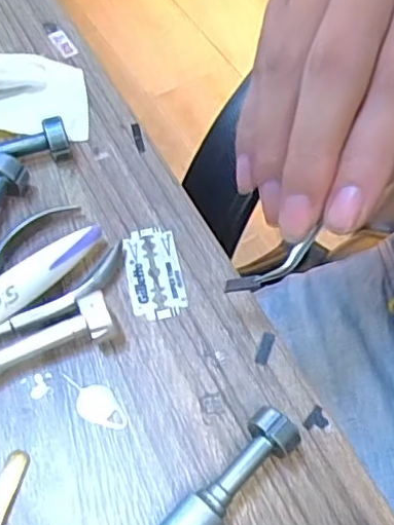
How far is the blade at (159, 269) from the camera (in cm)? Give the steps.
Opposite edges: (143, 229), (163, 319)
Physical size ~ 3.8 cm
Size in the image = sqrt((163 - 143)**2 + (319 - 229)**2) = 92 px
Focal length ~ 640 px
Depth = focal length * physical size / size in the image = 640 * 3.8 / 92 = 26.4 cm
